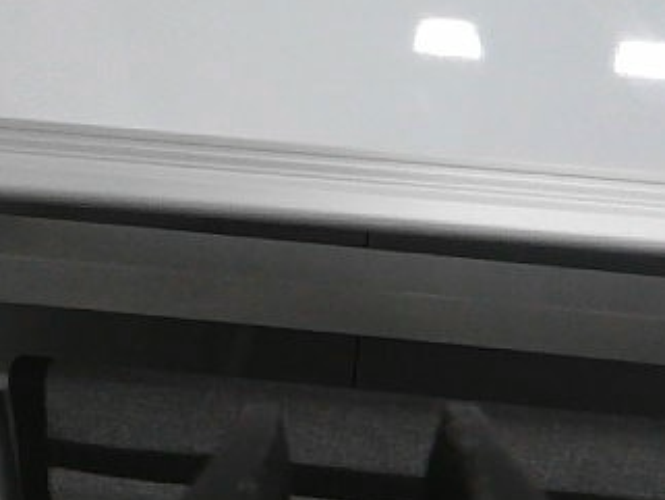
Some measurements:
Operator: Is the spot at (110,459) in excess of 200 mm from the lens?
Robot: Yes.
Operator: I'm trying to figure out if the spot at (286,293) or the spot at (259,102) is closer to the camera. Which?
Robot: I'd say the spot at (259,102).
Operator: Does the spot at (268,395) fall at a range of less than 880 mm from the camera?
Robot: Yes.
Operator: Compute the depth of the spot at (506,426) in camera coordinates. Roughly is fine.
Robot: I'd estimate 349 mm.
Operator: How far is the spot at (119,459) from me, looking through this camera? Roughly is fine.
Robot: Its depth is about 373 mm.
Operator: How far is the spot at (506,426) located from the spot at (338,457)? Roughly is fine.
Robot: That's roughly 60 mm.
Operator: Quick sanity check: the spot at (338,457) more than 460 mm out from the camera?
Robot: No.
